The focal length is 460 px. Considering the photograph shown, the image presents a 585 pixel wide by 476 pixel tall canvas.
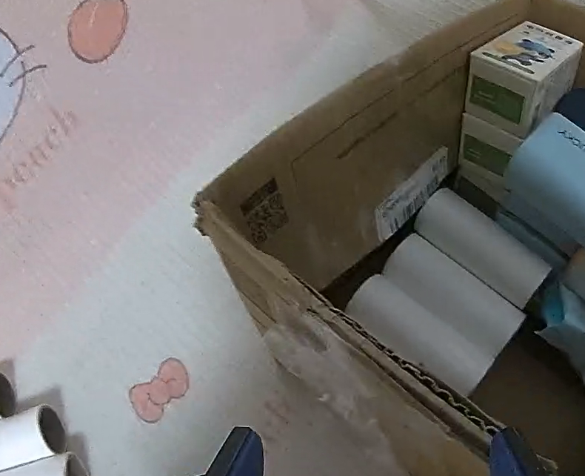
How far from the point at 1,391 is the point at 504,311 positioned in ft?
1.360

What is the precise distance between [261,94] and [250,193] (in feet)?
1.015

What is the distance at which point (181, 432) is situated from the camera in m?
0.308

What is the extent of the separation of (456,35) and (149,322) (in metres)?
0.306

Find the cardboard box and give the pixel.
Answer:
[275, 270]

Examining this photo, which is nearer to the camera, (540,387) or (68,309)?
(540,387)

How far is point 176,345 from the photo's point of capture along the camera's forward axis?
0.347 metres

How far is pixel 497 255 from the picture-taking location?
0.911 ft

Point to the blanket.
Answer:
(23,48)

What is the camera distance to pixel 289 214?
22.5 cm

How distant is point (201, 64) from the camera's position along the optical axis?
437 millimetres

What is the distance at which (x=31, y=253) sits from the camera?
0.405 metres

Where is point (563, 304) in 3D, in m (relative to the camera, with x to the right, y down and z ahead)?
(0.164, 0.037, 0.241)

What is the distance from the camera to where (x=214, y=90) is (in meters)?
0.460

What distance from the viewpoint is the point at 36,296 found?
0.392m

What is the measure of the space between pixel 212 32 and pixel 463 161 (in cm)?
28.0

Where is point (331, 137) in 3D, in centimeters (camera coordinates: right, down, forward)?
(1.7, -4.9, 21.7)

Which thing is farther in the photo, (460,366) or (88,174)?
(88,174)
